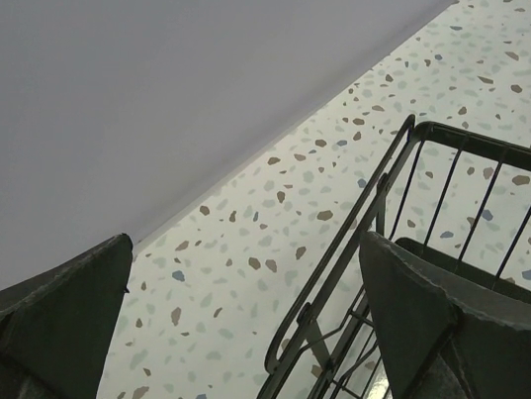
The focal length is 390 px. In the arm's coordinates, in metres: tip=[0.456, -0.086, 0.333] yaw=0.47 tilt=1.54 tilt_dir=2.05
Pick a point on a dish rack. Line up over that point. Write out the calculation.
Dish rack: pixel (343, 359)
Going straight down, the gripper lands at: (322, 376)
Gap right in the picture ≈ 0.016 m
Gap up in the picture ≈ 0.027 m
Picture right, in the arm's axes = (cos(yaw), sin(yaw)) = (cos(0.47), sin(0.47)) = (0.892, 0.453)
Picture up, in the arm's axes = (-sin(yaw), cos(yaw)) = (-0.453, 0.892)
Move = gap right × picture right + gap up × picture up = 0.016 × (0.892, 0.453) + 0.027 × (-0.453, 0.892) = (0.002, 0.031) m
New position = tip + move = (0.456, -0.086) + (0.002, 0.031) = (0.458, -0.055) m
Distance to move = √(0.002² + 0.031²) = 0.031 m
Lined up to begin with (within 0.02 m)? 0.031 ≥ 0.02, so no
